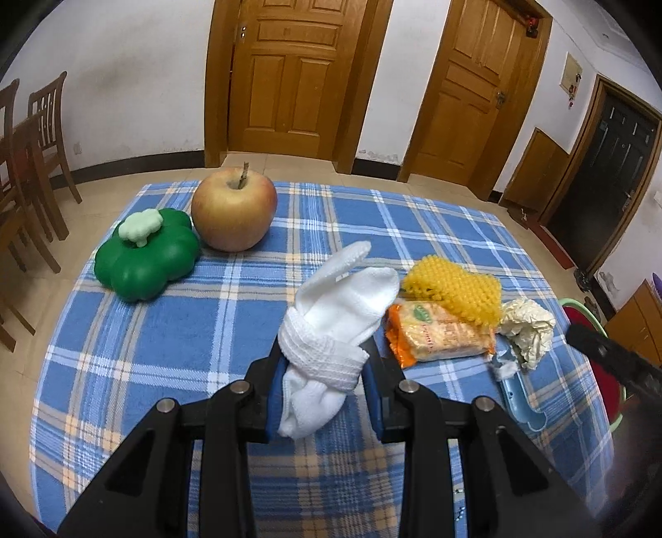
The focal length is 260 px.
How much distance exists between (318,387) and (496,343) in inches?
6.85

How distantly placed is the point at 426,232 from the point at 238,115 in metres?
1.749

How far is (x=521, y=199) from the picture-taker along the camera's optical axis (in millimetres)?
1953

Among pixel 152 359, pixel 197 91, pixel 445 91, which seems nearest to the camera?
pixel 152 359

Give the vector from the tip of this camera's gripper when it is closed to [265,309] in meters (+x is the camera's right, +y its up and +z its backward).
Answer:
(-0.042, 0.010, -0.037)

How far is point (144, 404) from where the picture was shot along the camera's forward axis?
0.103 m

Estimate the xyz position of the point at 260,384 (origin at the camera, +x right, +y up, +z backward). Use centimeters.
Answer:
(-2.3, -3.8, -7.8)

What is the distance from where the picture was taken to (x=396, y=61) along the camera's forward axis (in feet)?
3.534

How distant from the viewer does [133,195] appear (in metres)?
1.137

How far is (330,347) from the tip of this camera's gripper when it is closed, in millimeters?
38

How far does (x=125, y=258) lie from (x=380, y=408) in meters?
0.183

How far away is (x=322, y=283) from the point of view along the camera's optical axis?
0.337 ft

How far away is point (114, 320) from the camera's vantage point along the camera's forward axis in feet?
0.430

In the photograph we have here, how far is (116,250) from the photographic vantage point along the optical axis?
142 mm

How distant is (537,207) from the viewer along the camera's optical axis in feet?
6.630

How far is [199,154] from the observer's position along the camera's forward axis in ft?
4.481

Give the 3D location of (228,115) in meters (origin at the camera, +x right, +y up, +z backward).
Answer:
(-0.701, 1.107, -1.436)

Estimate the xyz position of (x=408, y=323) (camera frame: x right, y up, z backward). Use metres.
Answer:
(0.051, -0.032, -0.154)

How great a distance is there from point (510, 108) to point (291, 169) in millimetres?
1899

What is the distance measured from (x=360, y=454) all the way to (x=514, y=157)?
2483 mm

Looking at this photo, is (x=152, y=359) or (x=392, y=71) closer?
(x=152, y=359)

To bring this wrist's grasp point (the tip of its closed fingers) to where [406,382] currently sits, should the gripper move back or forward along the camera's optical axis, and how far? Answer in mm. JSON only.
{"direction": "back", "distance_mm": 52}

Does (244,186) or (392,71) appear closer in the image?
(244,186)

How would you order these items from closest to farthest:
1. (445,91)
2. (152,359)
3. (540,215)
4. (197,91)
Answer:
(152,359), (197,91), (445,91), (540,215)

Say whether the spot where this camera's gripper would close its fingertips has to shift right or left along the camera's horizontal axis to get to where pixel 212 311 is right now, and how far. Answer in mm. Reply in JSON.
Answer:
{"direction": "left", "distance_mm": 77}

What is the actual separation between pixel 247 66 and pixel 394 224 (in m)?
1.712

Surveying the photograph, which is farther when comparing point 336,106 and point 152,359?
point 336,106
